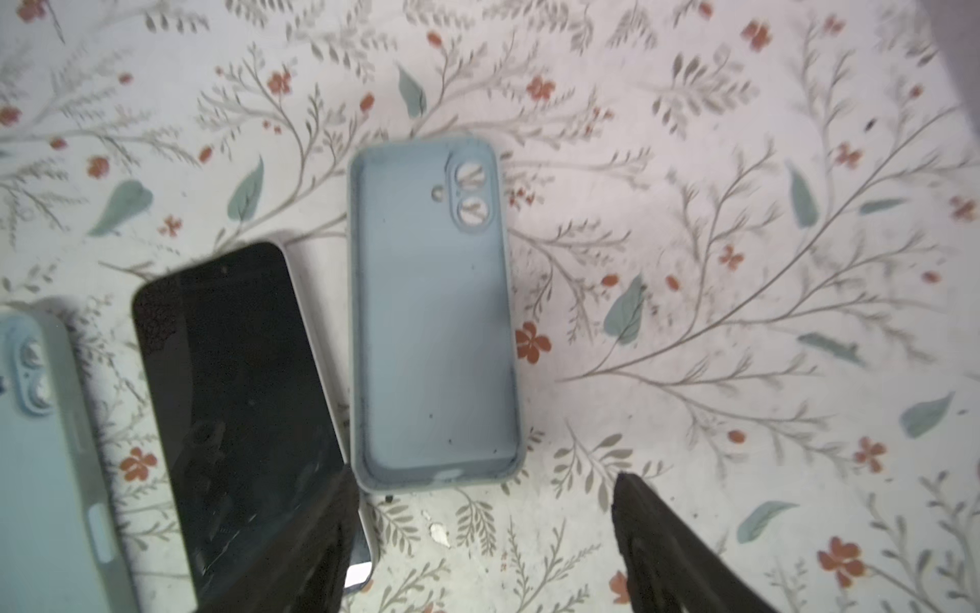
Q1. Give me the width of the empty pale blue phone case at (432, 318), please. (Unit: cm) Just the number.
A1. 7.6

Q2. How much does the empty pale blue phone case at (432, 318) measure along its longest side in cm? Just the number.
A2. 15.8

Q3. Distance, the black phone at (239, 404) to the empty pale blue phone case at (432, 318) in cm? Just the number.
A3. 9.0

